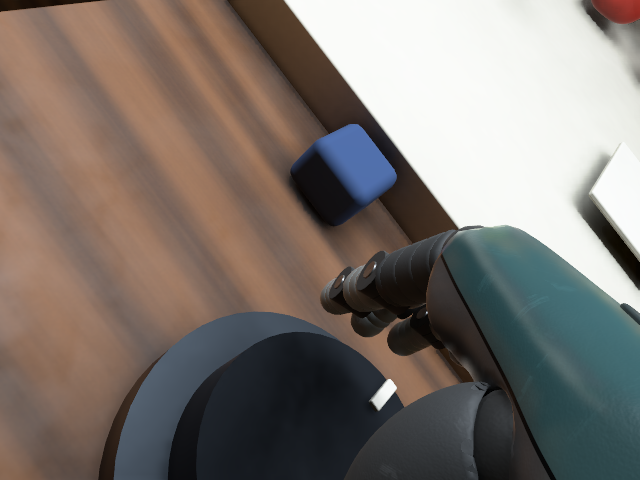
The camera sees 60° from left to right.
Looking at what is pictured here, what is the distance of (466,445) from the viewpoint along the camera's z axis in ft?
0.300

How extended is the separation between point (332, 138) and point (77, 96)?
0.470 feet

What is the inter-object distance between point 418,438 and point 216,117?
0.285 m

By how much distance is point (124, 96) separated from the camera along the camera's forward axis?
31.3cm

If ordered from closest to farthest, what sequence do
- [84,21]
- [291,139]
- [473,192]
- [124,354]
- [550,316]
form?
1. [550,316]
2. [124,354]
3. [84,21]
4. [291,139]
5. [473,192]

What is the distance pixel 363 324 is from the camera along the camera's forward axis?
0.222m

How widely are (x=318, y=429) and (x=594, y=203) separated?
14.46 inches

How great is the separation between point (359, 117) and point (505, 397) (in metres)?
0.310

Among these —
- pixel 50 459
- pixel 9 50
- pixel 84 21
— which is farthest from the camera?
pixel 84 21

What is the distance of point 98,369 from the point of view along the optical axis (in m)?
0.237

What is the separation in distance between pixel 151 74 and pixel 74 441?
210mm

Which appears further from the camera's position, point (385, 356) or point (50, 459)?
point (385, 356)

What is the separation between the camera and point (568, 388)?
3.24 inches

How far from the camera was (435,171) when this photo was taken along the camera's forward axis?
39.0 cm

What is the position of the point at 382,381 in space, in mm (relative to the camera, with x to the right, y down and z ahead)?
(29, 66, 262)

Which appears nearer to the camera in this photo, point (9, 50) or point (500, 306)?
point (500, 306)

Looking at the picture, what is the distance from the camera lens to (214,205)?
0.314m

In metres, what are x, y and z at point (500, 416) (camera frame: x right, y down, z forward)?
(0.030, 0.029, 0.092)

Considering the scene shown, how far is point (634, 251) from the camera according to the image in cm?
48.3

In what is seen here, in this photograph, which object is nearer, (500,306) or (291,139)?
(500,306)

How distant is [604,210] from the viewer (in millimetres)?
483

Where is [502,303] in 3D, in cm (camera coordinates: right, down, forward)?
(3.5, 1.2, 10.7)

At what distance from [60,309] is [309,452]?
0.121 meters
